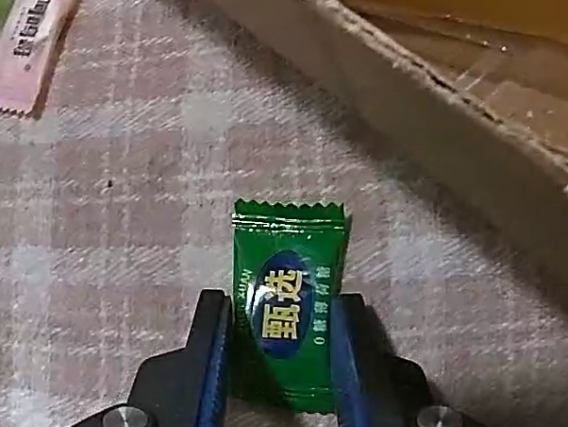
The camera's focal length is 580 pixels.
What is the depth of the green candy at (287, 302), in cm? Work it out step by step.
Actual size: about 4.6 cm
Edges: (283, 405), (291, 204)
Size in the image = sqrt((291 - 283)^2 + (405 - 204)^2) = 201 px
Distance = focal length * actual size / size in the image = 580 * 4.6 / 201 = 13.3 cm
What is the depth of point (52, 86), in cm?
15.8
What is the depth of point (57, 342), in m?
0.14
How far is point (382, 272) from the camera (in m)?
0.13
